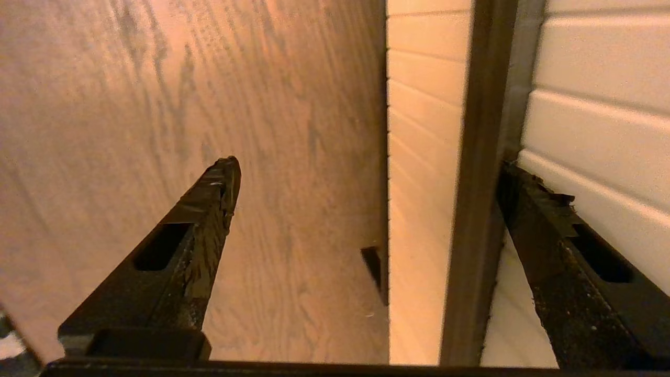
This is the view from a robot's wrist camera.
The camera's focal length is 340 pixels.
Query: camera to the handle strip @ (479,157) distance pls
Tell me briefly.
Result: I'd estimate 138 mm.
Query: Tell me how far it is between the handle strip @ (479,157) and point (652,34). Tell me briefly.
Result: Just about 65 mm.
Query: At what distance from the camera does point (553,132) appear? Tell me briefly.
Result: Roughly 113 mm.
